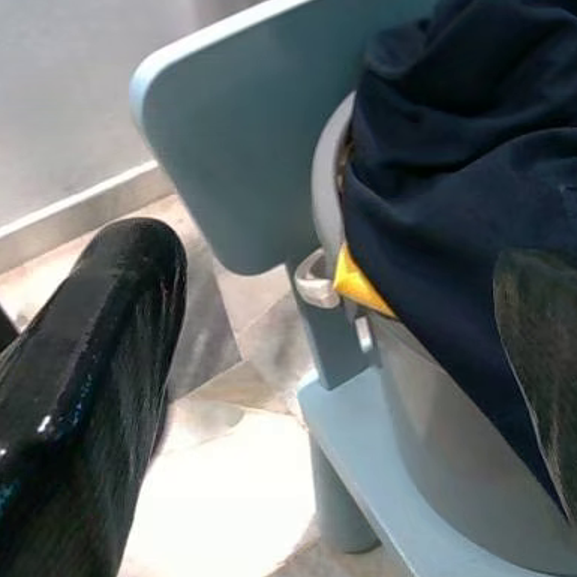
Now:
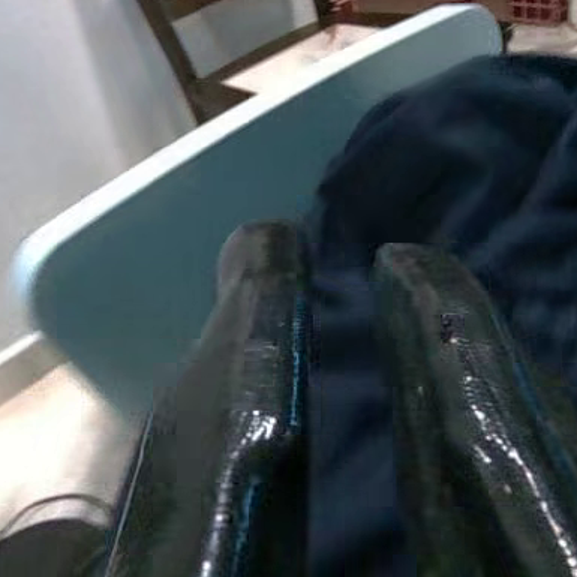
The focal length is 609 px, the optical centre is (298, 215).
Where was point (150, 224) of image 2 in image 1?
[236, 65]
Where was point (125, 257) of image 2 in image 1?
[212, 88]
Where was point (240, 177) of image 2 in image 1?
[314, 40]
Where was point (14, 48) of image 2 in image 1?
out of view
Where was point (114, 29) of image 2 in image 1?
out of view
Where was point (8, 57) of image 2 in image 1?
out of view
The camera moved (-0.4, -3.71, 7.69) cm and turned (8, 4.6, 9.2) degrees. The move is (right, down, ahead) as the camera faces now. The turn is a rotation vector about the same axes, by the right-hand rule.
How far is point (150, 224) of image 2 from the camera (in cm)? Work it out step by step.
Same point in image 1: (236, 65)
Lens distortion: small
With the camera's turn undone = (236, 65) rotated by (-8, -4.6, -9.2) degrees = (172, 167)
Parallax in y = 167 - 224 = -57 px
Pixels from centre = 167 - 215 = -48 px
Depth = (focal length * move down - pixels from centre * move ahead) / parallax = (609 * (-3.71) - (-48) * 7.69) / (-57) = (-2259.39 - (-369.12)) / (-57) = -1890.27 / (-57) = 33.2 cm
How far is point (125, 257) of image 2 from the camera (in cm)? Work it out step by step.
Same point in image 1: (212, 88)
Lens distortion: small
With the camera's turn undone = (212, 88) rotated by (-8, -4.6, -9.2) degrees = (151, 192)
Parallax in y = 192 - 257 = -65 px
Pixels from centre = 192 - 215 = -23 px
Depth = (focal length * move down - pixels from centre * move ahead) / parallax = (609 * (-3.71) - (-23) * 7.69) / (-65) = (-2259.39 - (-176.87)) / (-65) = -2082.52 / (-65) = 32.0 cm
